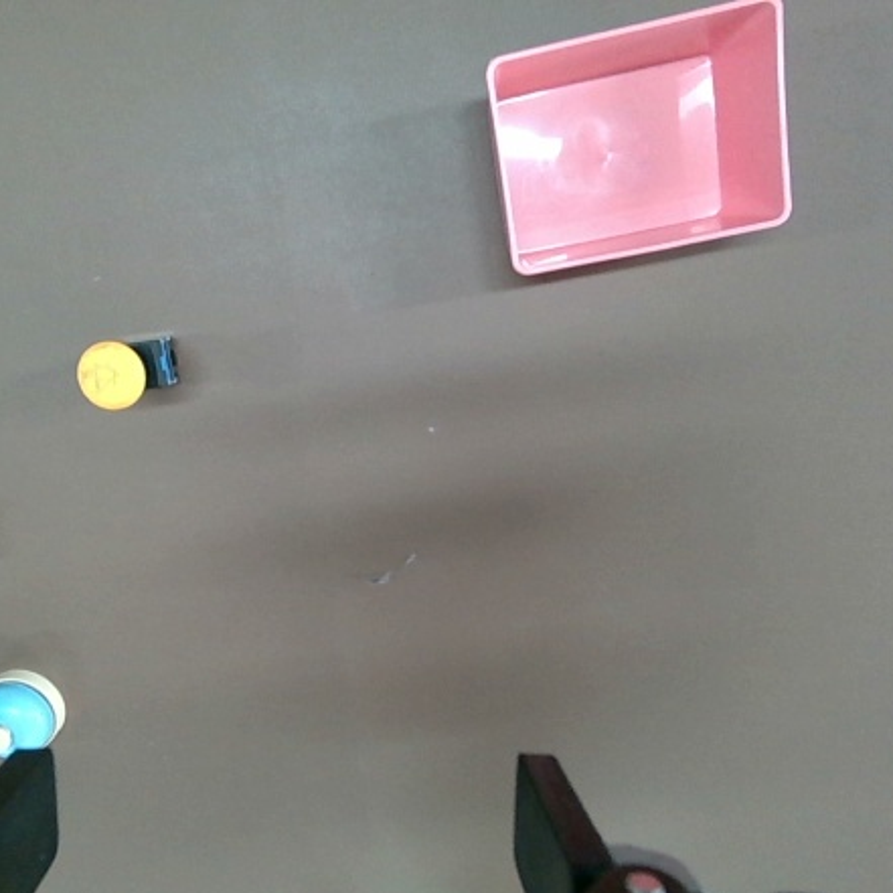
Relative to the gripper in the camera image, which side does the yellow button located at (112, 375) leave unoccupied, left or right?

right

If we cropped this photo down to only its right half, would the pink box located at (638, 136) still be in it?

yes

